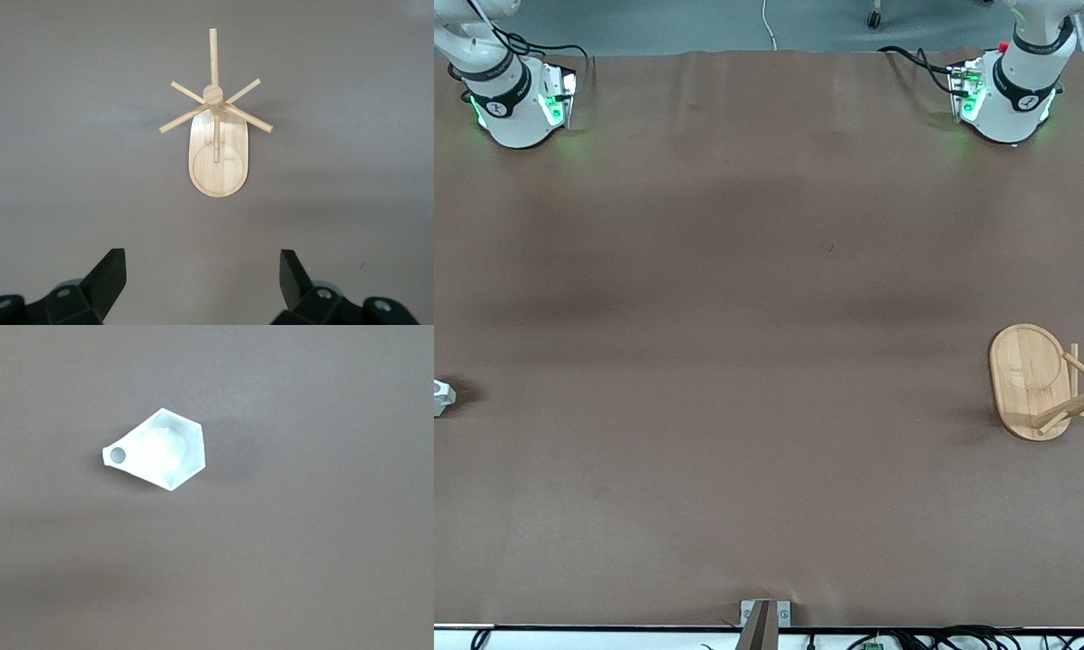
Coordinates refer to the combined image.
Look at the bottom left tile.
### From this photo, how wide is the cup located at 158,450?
That'd be about 10.2 cm.

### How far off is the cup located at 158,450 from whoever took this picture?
Its depth is about 58.6 cm.

